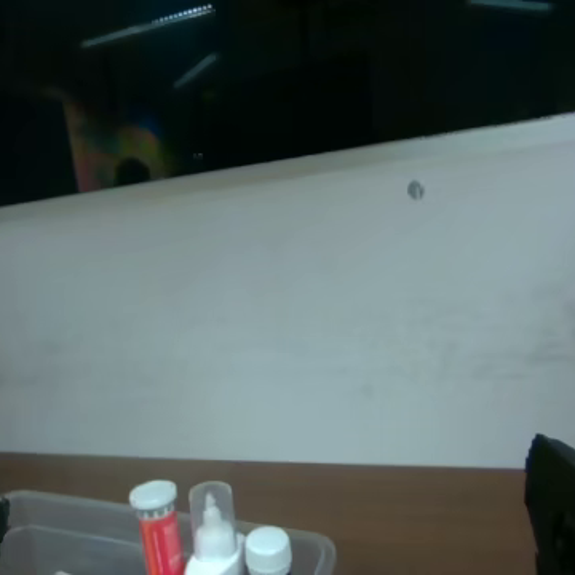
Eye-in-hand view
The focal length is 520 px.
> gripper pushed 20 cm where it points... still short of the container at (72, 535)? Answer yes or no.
yes
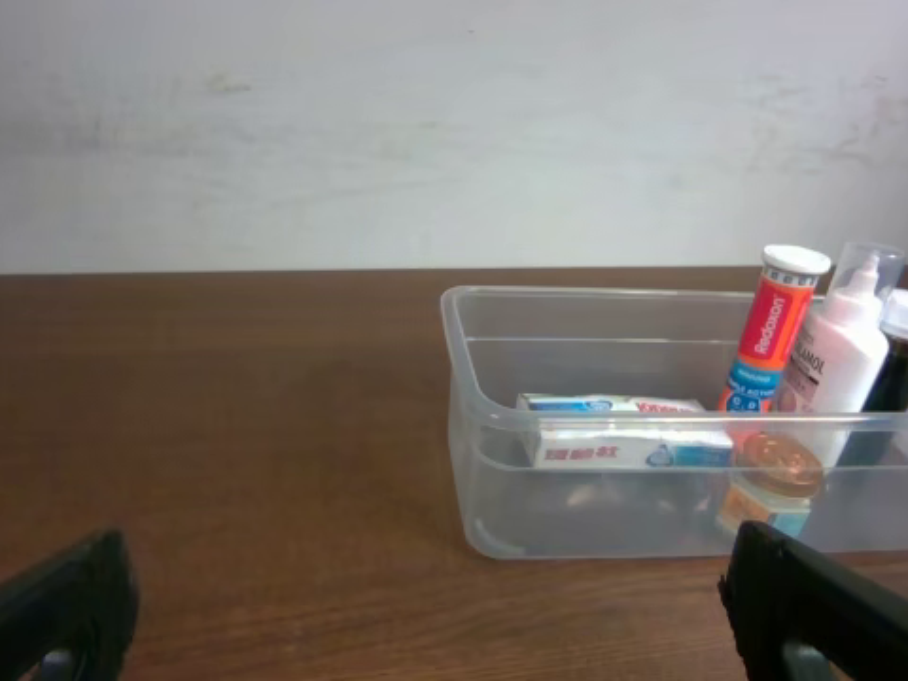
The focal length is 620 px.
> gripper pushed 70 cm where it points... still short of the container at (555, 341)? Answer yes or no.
no
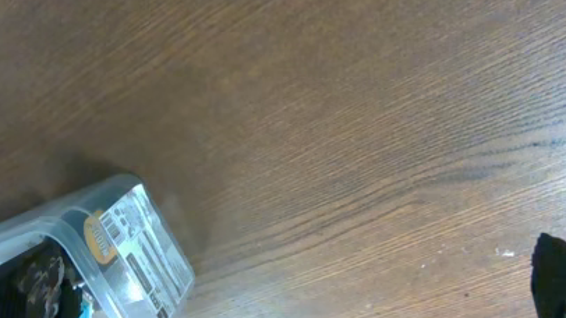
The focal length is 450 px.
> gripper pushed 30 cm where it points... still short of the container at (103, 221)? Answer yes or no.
no
